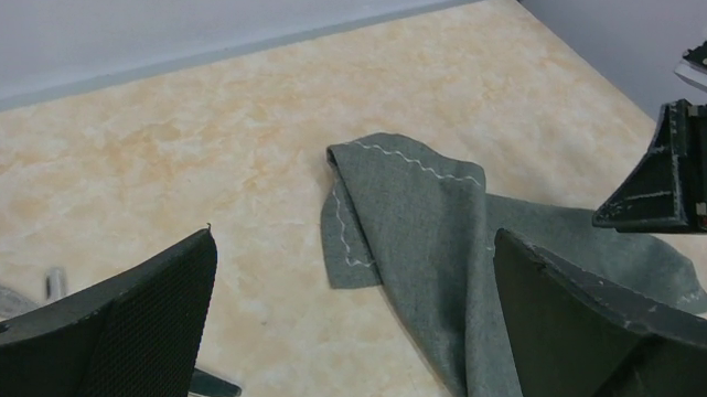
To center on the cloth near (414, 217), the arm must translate right.
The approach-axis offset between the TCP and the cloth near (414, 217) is 7.9 inches.
